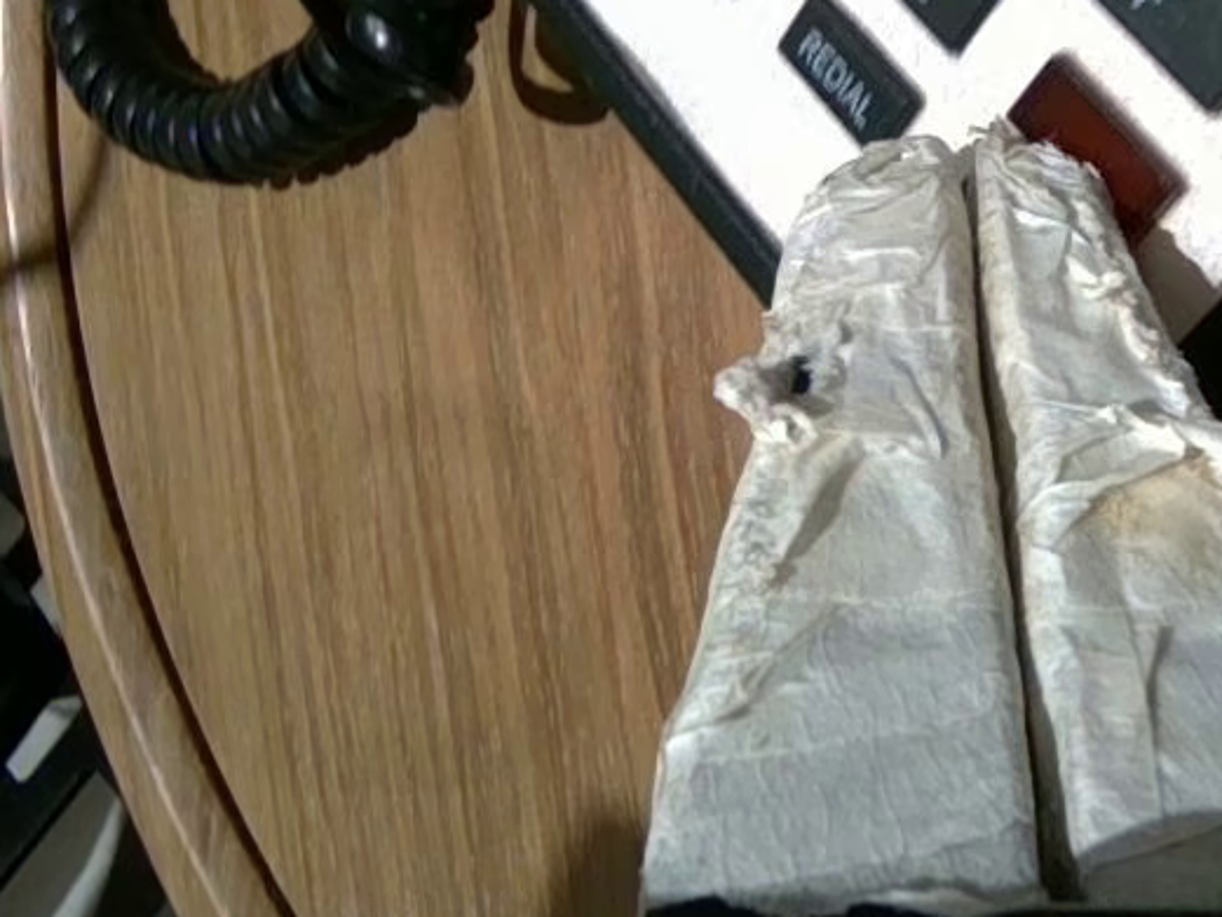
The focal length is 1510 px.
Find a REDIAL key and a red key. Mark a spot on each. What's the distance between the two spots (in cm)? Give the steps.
REDIAL key: pixel (850, 66), depth: about 13.5 cm
Red key: pixel (1098, 137), depth: about 12.1 cm
Offset in the image plane: about 2.1 cm
Depth offset = 13.5 - 12.1 = 1.4 cm
Distance = sqrt(offset in the image plane^2 + depth offset^2) = sqrt(2.1^2 + 1.4^2) = 2.5 cm
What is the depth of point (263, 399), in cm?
24.9
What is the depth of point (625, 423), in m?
0.20
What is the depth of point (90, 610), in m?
0.27
